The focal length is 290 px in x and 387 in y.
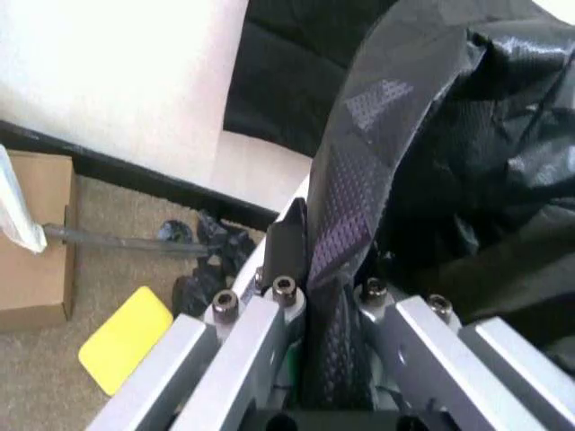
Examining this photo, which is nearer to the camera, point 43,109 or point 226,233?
point 43,109

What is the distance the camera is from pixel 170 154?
0.498 meters

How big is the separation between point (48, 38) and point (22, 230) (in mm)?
186

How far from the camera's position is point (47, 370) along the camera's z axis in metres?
0.379

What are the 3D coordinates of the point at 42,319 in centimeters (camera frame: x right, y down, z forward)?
(-32.6, 10.1, 38.3)

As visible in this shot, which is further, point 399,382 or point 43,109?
point 43,109

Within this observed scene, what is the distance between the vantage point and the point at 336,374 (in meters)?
0.084

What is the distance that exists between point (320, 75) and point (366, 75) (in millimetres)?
289

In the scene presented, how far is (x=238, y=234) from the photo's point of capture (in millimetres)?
599

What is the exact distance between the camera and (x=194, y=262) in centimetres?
53.9

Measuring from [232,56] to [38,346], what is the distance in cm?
39.1

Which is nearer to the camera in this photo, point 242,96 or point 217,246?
point 242,96

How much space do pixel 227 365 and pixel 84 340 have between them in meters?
0.457

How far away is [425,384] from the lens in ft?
0.227

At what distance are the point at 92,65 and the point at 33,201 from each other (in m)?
0.168

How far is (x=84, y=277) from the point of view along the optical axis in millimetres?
448

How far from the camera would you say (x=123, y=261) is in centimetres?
48.4

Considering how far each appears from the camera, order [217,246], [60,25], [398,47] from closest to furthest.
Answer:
[398,47], [60,25], [217,246]

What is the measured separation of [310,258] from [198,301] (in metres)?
0.450

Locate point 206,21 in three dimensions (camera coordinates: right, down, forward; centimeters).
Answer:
(-10.1, -18.5, 36.2)

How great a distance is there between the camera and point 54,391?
1.224 ft

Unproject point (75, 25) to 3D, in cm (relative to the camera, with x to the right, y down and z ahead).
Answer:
(-26.4, -18.0, 35.9)

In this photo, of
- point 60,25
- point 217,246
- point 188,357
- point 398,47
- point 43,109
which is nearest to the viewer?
point 188,357
